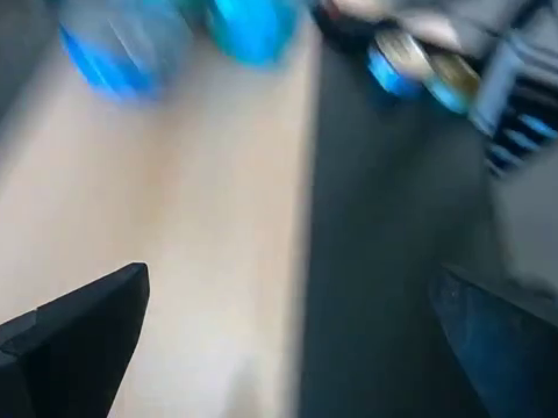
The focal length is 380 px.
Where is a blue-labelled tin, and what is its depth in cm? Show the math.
Position in the image: (250, 23)
Edges: (210, 32), (293, 32)
Span in pixels = 293 - 210 = 83 px
Real span ≈ 7.2 cm
Depth = focal length * real span / span in pixels = 380 * 7.2 / 83 = 33.0 cm
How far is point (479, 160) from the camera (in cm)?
56.5
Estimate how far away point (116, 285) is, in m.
0.088
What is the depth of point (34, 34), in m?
0.478
